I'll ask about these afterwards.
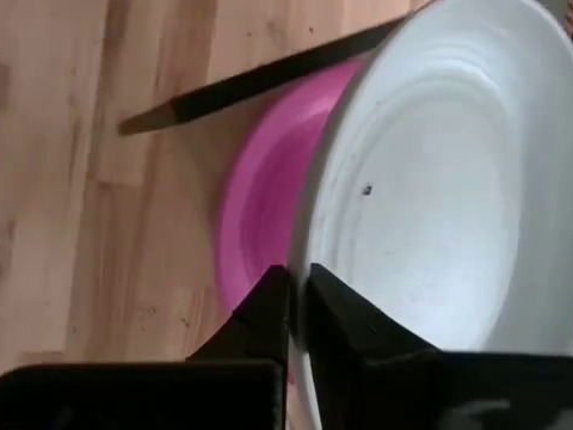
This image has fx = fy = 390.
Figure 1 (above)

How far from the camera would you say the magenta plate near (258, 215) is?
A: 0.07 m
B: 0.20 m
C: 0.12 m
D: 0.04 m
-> B
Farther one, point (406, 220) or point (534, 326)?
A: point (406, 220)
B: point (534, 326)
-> B
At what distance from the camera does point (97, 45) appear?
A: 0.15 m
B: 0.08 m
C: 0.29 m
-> C
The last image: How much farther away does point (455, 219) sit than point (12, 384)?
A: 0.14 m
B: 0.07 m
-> A
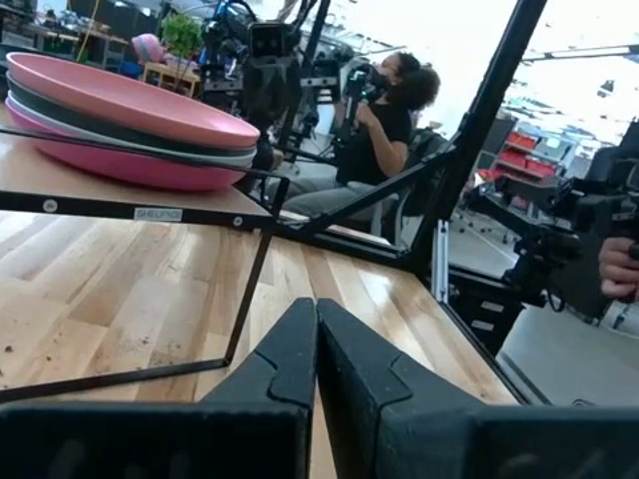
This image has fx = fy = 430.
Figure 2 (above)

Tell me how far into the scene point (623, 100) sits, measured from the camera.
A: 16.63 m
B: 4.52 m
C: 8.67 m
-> B
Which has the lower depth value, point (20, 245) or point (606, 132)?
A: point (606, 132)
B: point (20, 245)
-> B
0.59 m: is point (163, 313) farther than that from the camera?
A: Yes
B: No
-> B
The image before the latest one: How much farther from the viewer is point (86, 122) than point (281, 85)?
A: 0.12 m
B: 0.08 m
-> A
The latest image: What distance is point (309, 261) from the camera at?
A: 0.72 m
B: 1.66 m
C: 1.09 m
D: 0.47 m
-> A
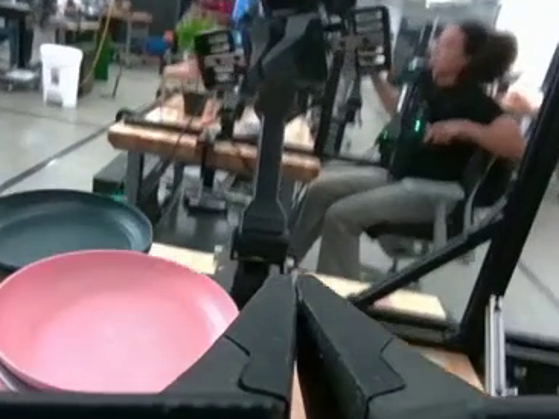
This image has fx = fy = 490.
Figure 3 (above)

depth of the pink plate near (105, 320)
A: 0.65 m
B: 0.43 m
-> B
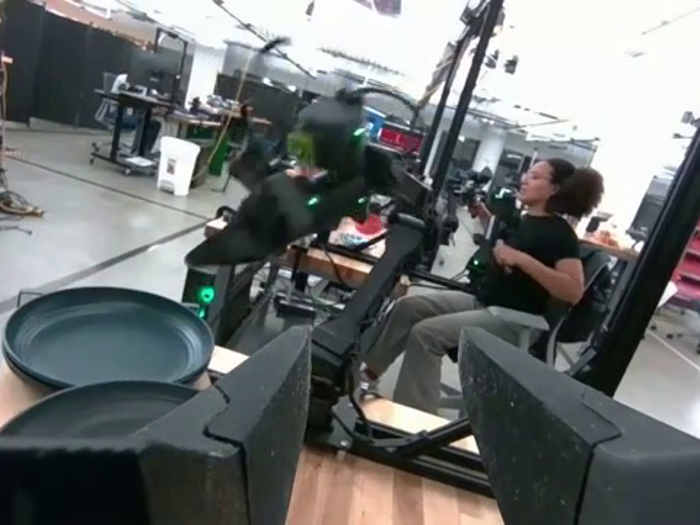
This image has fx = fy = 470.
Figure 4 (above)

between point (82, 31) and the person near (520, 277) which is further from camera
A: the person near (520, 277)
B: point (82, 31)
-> B
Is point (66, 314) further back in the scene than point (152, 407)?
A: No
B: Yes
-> B
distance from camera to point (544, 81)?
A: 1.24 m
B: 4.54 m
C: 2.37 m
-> B
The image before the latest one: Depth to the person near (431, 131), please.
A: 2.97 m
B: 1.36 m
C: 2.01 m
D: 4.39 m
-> C
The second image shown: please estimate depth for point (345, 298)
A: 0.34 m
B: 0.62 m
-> B
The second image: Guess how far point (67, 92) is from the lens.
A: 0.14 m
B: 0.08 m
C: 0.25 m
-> C
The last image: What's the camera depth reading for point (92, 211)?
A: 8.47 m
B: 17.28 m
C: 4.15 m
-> C
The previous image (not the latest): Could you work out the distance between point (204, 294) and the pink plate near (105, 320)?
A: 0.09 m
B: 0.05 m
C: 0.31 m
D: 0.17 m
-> A
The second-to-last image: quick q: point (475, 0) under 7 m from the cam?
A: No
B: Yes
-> B
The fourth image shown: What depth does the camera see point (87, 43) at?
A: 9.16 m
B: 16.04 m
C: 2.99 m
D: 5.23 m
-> D
